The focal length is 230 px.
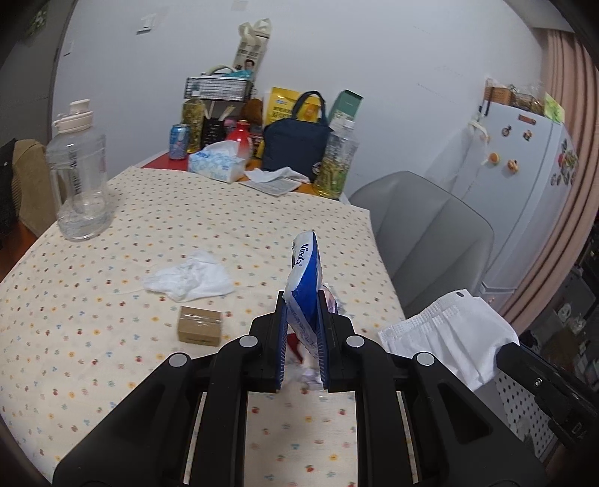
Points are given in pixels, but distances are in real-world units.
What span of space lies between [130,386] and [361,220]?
23.30 inches

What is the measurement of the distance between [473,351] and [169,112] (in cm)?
122.4

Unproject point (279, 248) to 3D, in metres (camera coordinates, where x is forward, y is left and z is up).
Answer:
(0.395, 0.034, -0.016)

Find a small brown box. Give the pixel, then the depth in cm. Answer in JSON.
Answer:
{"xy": [200, 324], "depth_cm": 20.8}

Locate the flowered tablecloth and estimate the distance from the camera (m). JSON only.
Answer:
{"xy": [187, 225], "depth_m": 0.381}

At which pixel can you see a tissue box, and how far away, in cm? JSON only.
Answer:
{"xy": [217, 163], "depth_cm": 53.7}

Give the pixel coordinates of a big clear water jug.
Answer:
[77, 172]

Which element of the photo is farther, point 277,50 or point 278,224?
point 277,50

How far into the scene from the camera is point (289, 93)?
0.716m

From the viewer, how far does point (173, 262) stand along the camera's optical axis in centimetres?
29.9

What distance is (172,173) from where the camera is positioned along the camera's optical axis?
21.18 inches

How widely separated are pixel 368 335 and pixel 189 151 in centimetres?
77.1

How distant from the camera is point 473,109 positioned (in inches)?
32.95

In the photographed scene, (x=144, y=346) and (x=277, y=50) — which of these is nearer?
(x=144, y=346)

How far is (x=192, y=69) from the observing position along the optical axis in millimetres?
732

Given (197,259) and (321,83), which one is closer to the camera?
(197,259)

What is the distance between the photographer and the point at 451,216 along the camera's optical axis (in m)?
0.546

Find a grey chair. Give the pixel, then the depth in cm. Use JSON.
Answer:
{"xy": [431, 240], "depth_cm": 57.7}

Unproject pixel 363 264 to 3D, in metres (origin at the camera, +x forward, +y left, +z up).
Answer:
(0.422, -0.121, -0.047)

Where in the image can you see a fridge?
[524, 187]

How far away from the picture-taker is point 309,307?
0.357 ft

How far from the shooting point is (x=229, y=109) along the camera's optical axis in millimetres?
750

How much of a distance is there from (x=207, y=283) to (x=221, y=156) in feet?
1.293
